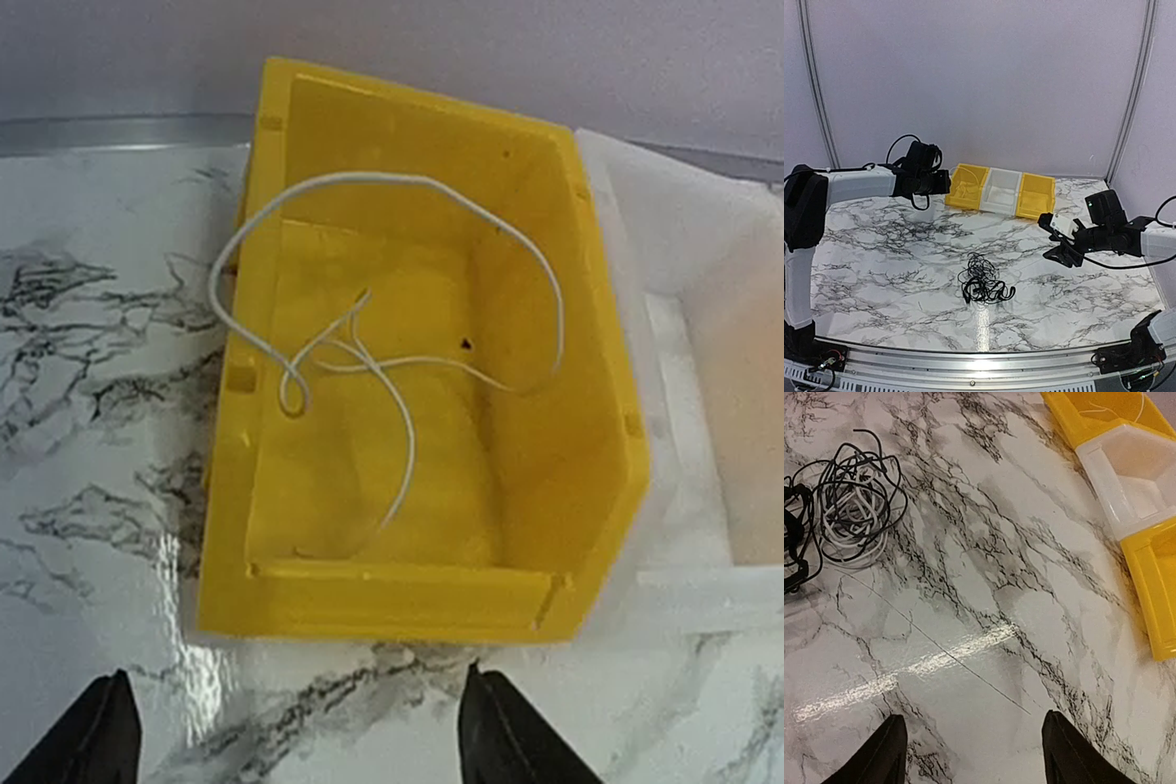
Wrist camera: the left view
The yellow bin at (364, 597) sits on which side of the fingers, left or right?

Right

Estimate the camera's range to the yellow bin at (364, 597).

~18.7 centimetres

